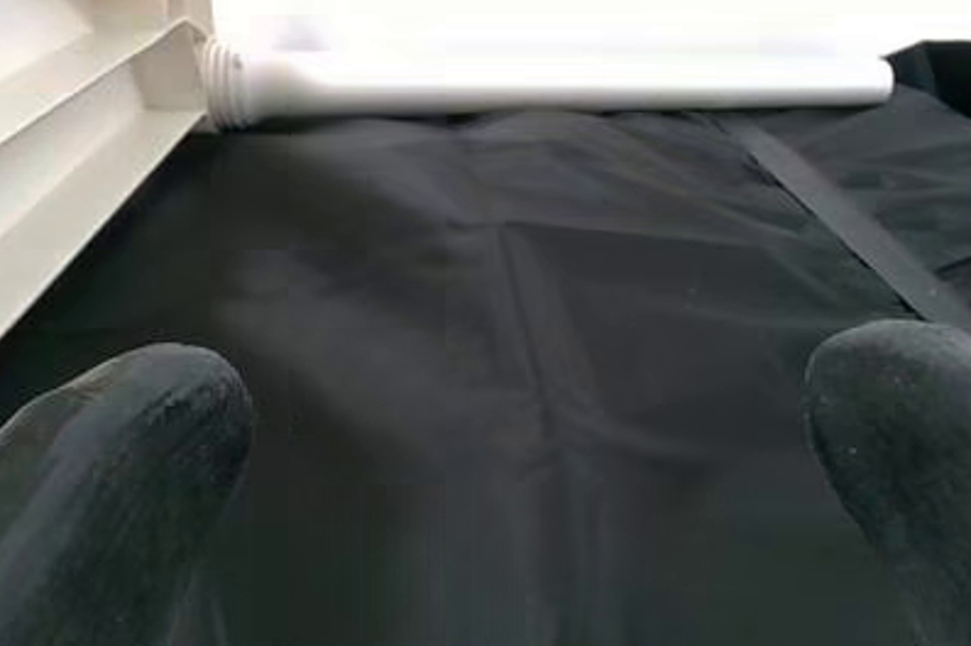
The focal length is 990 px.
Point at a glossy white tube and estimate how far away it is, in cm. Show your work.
Location: (267, 86)
Endpoints: (205, 84), (880, 101)
Size in pixels = √((880 − 205)² + (101 − 84)²) = 675 px
Actual size ≈ 37.5 cm
Distance = focal length × actual size ÷ size in pixels = 990 × 37.5 ÷ 675 = 55.0 cm
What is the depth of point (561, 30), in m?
0.627
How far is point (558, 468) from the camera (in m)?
0.238
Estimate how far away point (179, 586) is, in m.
0.086
